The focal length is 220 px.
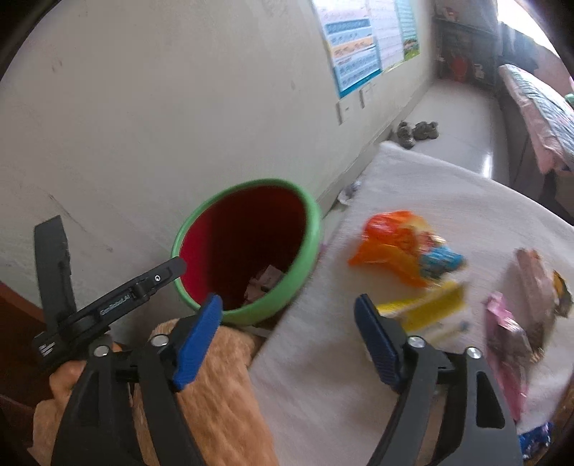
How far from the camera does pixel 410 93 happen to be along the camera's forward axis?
1.036 metres

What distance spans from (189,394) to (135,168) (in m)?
0.391

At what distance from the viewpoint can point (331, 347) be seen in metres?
0.223

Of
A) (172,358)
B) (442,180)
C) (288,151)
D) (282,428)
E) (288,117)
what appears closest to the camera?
(172,358)

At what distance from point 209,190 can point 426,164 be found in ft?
1.506

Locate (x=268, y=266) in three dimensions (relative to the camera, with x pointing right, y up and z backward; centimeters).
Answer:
(-3.8, -5.0, -45.3)

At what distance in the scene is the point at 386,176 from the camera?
12.71 inches

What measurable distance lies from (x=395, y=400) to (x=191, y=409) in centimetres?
20.7

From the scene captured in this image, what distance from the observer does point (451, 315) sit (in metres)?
0.168

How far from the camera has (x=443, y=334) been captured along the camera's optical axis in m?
0.164

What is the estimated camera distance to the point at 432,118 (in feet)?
3.383

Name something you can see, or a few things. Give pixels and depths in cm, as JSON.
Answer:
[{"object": "bin", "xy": [305, 211], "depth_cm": 29.0}]

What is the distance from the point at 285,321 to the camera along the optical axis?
255 millimetres

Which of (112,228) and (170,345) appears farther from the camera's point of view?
(112,228)

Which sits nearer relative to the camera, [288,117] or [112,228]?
[112,228]

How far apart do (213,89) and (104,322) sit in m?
0.453

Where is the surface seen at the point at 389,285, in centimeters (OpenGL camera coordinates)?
(12.2, -5.1, -23.8)

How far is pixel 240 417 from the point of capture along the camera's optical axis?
161mm
